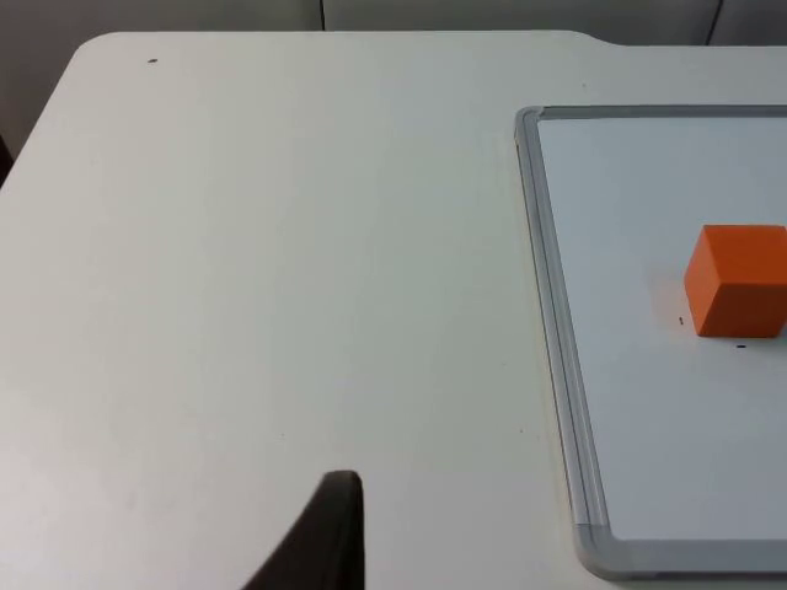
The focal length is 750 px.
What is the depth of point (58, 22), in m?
0.789
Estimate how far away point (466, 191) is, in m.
0.584
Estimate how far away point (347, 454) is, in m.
0.434
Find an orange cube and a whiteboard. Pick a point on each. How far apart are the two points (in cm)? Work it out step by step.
Orange cube: at (735, 273), depth ~ 44.0 cm
Whiteboard: at (686, 411), depth ~ 44.6 cm
Offset across the image ~ 8.5 cm
Depth offset = 44.6 - 44.0 = 0.6 cm
Distance = sqrt(offset across the image**2 + depth offset**2) = sqrt(8.5**2 + 0.6**2) = 8.5 cm
